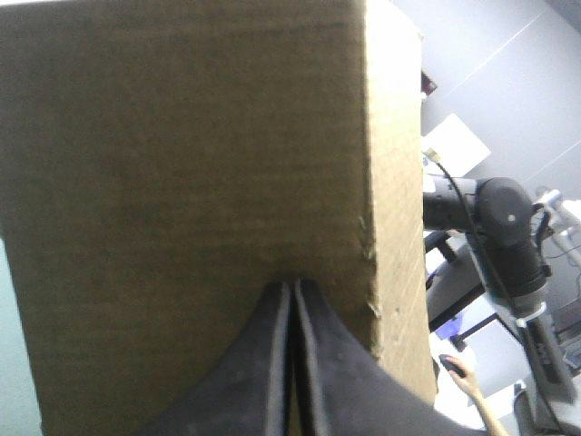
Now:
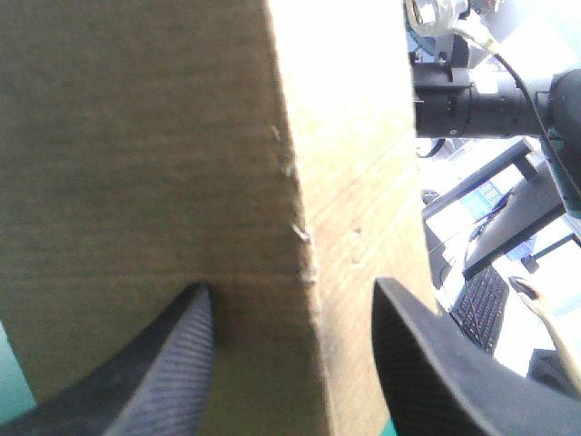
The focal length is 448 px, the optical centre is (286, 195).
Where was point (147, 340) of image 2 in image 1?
on the gripper
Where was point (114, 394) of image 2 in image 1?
on the gripper
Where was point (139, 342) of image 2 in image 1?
on the gripper
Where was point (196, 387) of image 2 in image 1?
on the gripper
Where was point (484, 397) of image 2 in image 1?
on the gripper
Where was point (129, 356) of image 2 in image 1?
on the gripper
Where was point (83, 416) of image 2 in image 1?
on the gripper
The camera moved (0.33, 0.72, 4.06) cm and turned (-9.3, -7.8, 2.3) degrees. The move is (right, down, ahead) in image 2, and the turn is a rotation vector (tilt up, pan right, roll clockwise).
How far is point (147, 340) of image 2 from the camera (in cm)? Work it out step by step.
In image 1: it moves with the camera, so can't triangulate
Depth by eye ≈ 8.7 cm
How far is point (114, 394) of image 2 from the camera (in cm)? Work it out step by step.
In image 1: it moves with the camera, so can't triangulate
Depth by eye ≈ 6.9 cm
